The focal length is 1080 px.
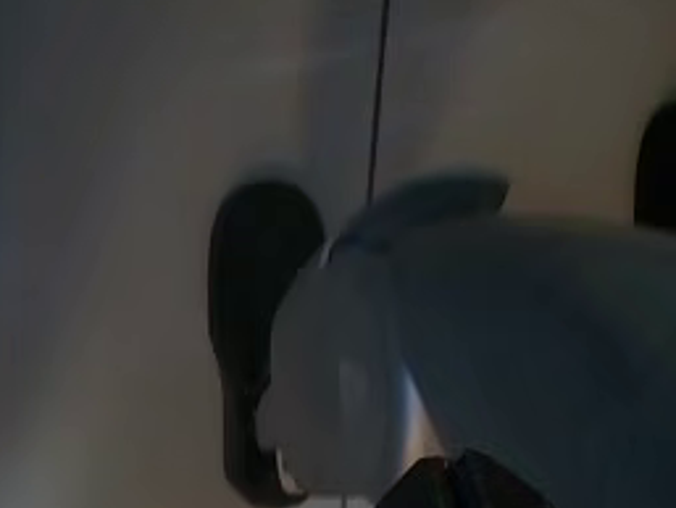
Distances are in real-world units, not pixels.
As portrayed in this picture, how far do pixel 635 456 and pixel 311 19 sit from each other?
49.4cm

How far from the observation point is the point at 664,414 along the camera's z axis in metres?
0.14

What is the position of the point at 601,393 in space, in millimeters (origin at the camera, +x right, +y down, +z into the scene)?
(39, 21, 157)

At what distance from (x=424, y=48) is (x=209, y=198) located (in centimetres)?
14.7

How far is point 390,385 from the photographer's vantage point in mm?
255

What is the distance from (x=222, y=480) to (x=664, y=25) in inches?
14.75

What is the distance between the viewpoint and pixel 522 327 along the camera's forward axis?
18.9 centimetres

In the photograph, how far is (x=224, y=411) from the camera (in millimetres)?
626

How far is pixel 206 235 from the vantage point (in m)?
0.61

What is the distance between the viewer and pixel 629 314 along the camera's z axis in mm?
169

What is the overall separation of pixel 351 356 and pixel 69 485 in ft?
1.18

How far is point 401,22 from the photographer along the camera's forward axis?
0.61 meters

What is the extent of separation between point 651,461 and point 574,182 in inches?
20.18

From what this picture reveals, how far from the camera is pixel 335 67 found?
0.61 meters

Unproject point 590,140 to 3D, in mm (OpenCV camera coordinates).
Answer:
(150, -66, 638)

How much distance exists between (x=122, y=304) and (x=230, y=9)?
6.71 inches

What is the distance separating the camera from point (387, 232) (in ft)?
1.01

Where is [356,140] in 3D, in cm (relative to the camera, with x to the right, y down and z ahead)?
(1.1, -6.3, 62.0)
